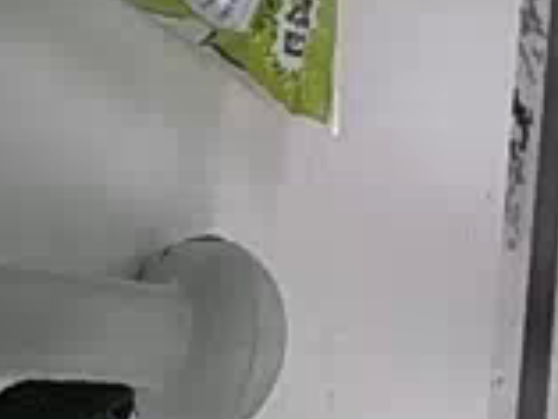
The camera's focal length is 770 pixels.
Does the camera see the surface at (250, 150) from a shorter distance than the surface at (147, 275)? no
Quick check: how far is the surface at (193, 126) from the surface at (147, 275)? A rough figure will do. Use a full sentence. The vector from the surface at (193, 126) to the surface at (147, 275) has a length of 7 centimetres.
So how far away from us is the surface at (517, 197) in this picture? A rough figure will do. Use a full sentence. Relative to the camera, the surface at (517, 197) sits at a depth of 263 centimetres.
